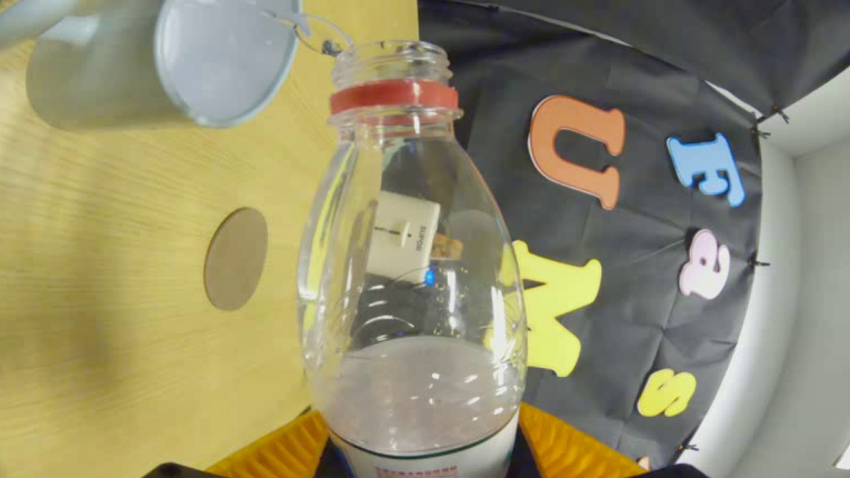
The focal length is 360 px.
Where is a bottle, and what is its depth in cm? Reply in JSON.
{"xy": [408, 272], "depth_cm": 8.2}
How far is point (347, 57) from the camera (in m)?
0.08
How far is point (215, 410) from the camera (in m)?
0.31
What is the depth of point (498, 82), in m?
0.85
